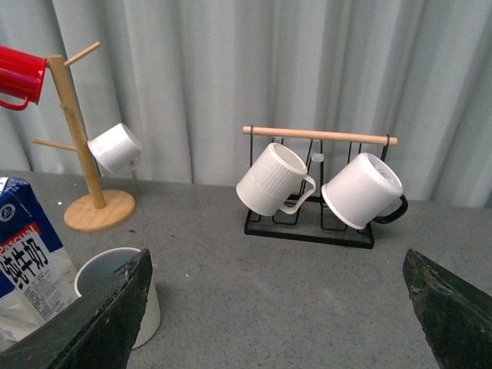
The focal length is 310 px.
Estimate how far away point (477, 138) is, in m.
0.588
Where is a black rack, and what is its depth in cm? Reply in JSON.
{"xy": [313, 224], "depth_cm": 56.8}
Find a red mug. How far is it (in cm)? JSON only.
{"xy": [23, 69], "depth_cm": 42.4}
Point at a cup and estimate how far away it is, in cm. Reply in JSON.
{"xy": [279, 172], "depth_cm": 46.3}
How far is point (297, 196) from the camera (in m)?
0.558
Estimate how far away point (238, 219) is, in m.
0.588
